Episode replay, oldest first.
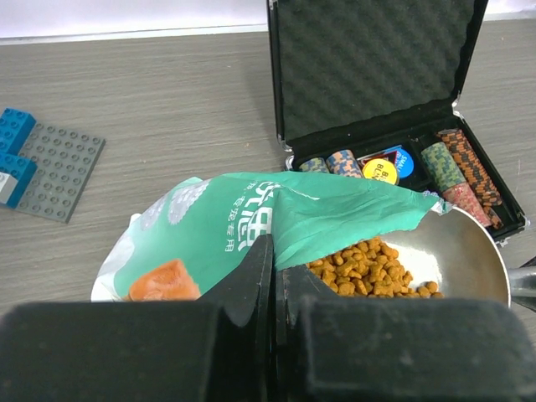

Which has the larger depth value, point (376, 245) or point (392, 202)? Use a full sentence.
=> As for point (376, 245) and point (392, 202), the farther away is point (376, 245).
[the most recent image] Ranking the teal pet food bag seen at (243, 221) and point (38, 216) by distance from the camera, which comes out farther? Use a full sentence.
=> Of the teal pet food bag seen at (243, 221) and point (38, 216), the one with the larger depth is point (38, 216).
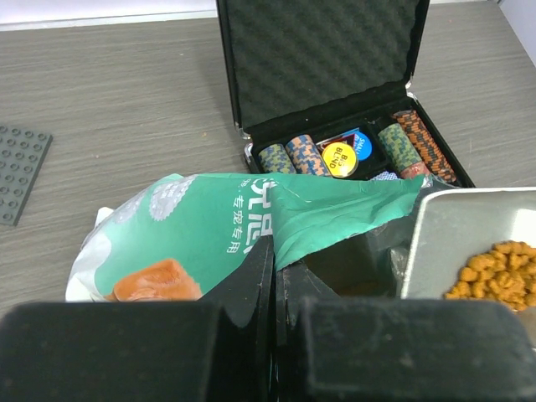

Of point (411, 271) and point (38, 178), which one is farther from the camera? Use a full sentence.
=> Checking point (38, 178) against point (411, 271), the farther from the camera turns out to be point (38, 178).
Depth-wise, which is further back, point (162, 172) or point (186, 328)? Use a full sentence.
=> In this photo, of point (162, 172) and point (186, 328), the more distant one is point (162, 172).
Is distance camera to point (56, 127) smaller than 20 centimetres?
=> No.
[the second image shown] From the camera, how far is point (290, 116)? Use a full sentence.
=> The depth at point (290, 116) is 51.3 centimetres.
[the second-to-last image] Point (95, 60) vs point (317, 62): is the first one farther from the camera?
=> Yes.
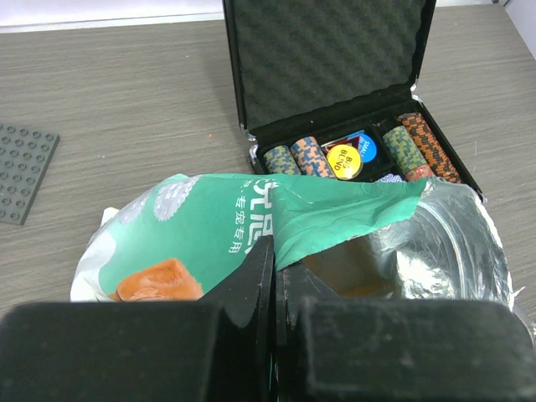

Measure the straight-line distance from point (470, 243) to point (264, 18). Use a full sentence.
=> Measured in 3D, the distance from point (470, 243) to point (264, 18) is 34.0 centimetres.
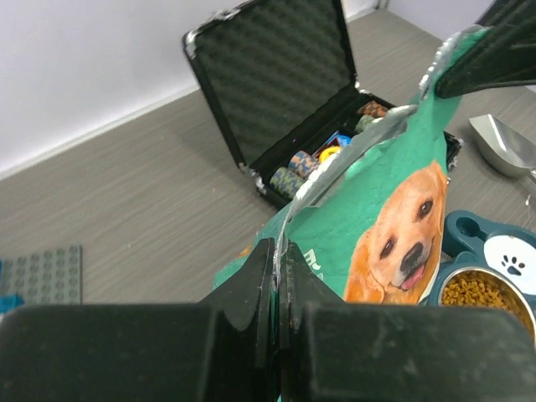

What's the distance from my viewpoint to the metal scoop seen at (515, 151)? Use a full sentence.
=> The metal scoop seen at (515, 151) lies at roughly 61.0 centimetres from the camera.
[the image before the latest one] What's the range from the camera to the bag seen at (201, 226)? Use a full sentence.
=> The bag seen at (201, 226) sits 18.5 centimetres from the camera.
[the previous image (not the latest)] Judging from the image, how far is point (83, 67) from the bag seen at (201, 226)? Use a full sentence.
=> A straight line from point (83, 67) to the bag seen at (201, 226) would be 47.9 centimetres long.
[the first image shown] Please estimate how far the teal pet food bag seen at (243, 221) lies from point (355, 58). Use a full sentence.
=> The actual distance between the teal pet food bag seen at (243, 221) and point (355, 58) is close to 38.4 centimetres.
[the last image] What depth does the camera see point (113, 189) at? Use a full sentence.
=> Seen from the camera, point (113, 189) lies at a depth of 56.4 centimetres.
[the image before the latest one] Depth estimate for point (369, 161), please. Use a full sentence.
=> The distance between the camera and point (369, 161) comes out to 54.4 centimetres.
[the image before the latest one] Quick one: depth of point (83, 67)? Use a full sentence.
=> The z-distance from the camera to point (83, 67) is 54.2 centimetres.
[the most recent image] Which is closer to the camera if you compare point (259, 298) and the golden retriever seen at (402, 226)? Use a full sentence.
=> Looking at point (259, 298) and the golden retriever seen at (402, 226), what sits nearer the lens is point (259, 298).
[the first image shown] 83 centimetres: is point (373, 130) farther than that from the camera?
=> No.
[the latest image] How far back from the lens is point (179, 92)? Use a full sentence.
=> Point (179, 92) is at a depth of 70.0 centimetres.
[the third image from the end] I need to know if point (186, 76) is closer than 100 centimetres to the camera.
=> Yes.
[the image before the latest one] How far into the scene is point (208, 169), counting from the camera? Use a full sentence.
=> From the lens, point (208, 169) is about 51.3 centimetres away.
